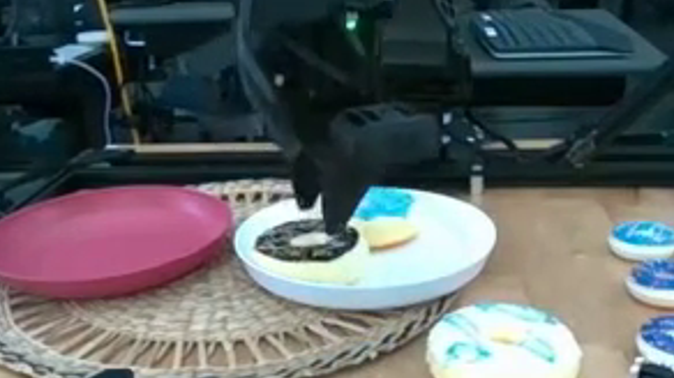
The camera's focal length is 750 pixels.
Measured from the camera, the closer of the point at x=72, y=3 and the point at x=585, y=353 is the point at x=585, y=353.
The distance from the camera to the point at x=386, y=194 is 608 millimetres.
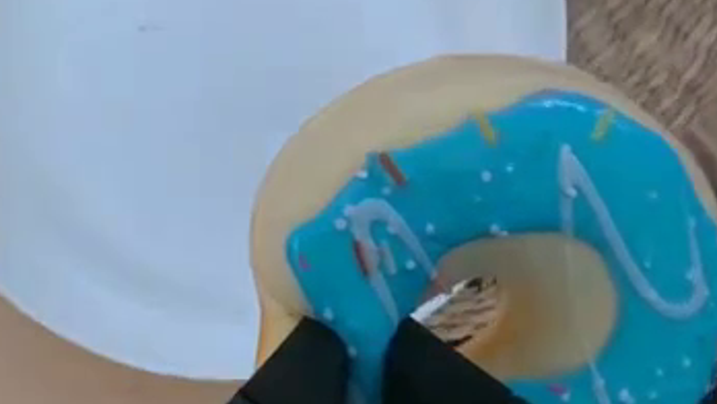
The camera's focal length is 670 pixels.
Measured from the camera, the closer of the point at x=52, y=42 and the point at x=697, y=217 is the point at x=697, y=217.
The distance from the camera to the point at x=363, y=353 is 97 millimetres.
